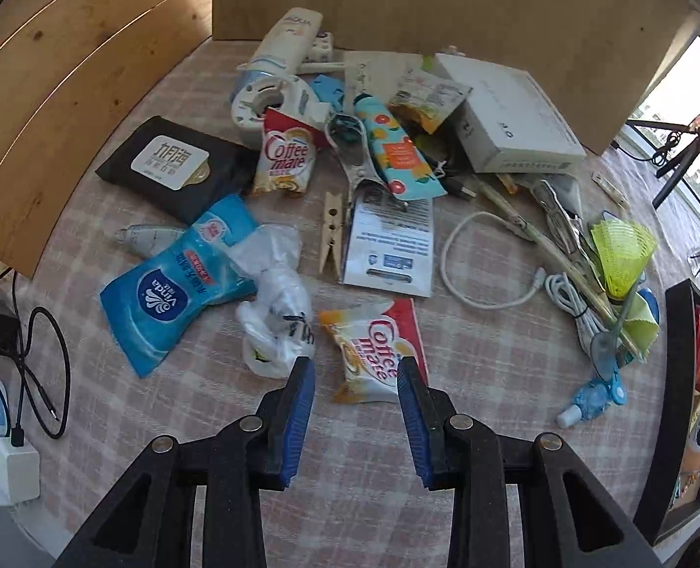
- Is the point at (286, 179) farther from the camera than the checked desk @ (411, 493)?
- yep
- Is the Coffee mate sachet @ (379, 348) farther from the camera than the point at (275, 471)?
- yep
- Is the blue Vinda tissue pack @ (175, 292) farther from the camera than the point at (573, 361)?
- nope
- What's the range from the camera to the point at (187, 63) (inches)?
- Depth: 10.0in.
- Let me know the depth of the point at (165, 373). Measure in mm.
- The camera is 156mm from the point at (165, 373).
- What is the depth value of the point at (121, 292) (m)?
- The depth is 0.153m.
